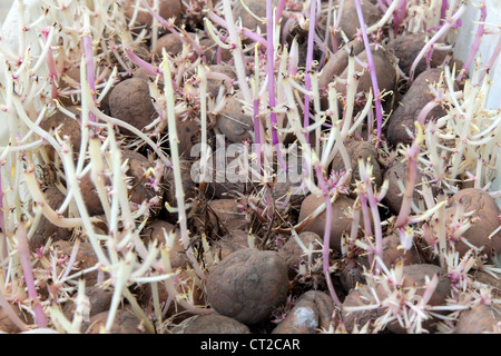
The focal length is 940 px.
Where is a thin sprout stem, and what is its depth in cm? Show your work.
Position in the image: (177, 168)
Edges: (164, 48), (202, 279)
Span in pixels = sqrt((202 - 164)^2 + (279 - 48)^2) = 234 px
Real span ≈ 17.2 cm
Depth = focal length * real span / span in pixels = 940 * 17.2 / 234 = 69.1 cm
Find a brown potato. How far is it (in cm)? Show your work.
Position in the image: (248, 285)
Edges: (208, 300), (286, 269)
Span in pixels = sqrt((286 - 208)^2 + (300 - 269)^2) = 84 px
Real span ≈ 6.3 cm
Depth = focal length * real span / span in pixels = 940 * 6.3 / 84 = 70.5 cm
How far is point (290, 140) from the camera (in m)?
0.89
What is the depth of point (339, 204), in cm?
79.2
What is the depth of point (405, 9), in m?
0.99
